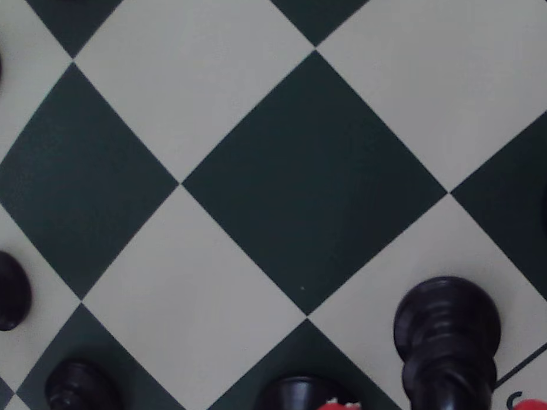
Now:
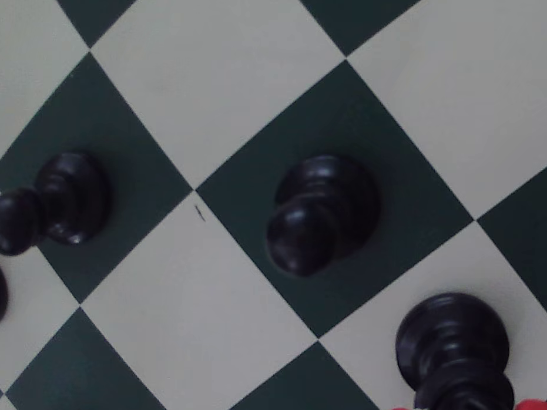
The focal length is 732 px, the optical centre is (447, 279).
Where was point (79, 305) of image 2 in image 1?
[71, 62]
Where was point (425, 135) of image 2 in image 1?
out of view
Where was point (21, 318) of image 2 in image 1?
[10, 97]
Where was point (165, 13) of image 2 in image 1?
out of view
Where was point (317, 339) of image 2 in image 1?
[315, 49]
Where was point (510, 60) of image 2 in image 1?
out of view
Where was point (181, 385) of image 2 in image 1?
[171, 124]
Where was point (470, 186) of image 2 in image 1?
out of view
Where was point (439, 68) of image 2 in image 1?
out of view
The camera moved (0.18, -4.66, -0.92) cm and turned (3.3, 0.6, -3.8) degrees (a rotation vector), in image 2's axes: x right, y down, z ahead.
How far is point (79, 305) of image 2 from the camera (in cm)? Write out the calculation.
Match in image 1: (71, 62)
Lens distortion: too large to triangulate
Depth by eye ≈ 13.1 cm
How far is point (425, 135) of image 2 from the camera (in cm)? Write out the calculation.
Match in image 1: out of view, so can't triangulate
Depth by eye ≈ 12.4 cm
